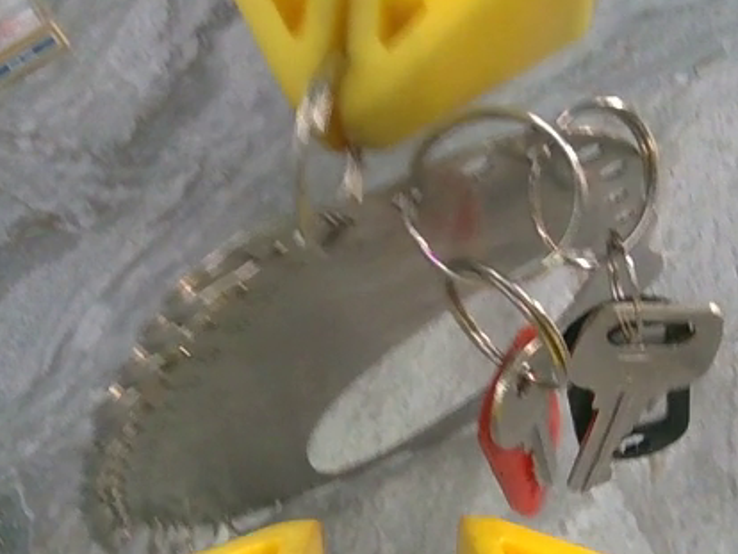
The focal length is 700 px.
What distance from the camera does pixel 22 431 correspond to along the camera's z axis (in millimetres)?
274

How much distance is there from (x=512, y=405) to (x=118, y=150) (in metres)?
0.303

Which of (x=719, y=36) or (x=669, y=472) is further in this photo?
(x=719, y=36)

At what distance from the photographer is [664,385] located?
12.5cm

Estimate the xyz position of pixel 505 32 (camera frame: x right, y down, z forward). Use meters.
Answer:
(0.015, -0.028, 0.080)

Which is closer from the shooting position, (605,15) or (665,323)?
(665,323)

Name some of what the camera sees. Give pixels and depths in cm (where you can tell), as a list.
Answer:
- red key [517,446]
- desk [11,312]: 31.7 cm
- keyring [574,205]
- silver key [635,366]: 12.1 cm

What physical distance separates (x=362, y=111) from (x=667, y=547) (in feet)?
0.531

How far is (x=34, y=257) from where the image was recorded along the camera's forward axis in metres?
0.337

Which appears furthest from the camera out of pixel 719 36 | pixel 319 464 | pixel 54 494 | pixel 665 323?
pixel 719 36

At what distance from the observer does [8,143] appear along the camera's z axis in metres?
0.407

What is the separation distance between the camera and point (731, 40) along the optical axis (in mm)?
292

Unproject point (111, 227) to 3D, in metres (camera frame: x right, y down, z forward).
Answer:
(-0.122, -0.024, 0.333)

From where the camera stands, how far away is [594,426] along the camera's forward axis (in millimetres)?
132

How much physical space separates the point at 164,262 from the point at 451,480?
0.164 m

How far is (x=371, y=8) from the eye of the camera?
76 millimetres

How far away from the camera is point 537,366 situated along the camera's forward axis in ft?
0.401

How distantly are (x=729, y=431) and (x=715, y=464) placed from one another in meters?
0.011
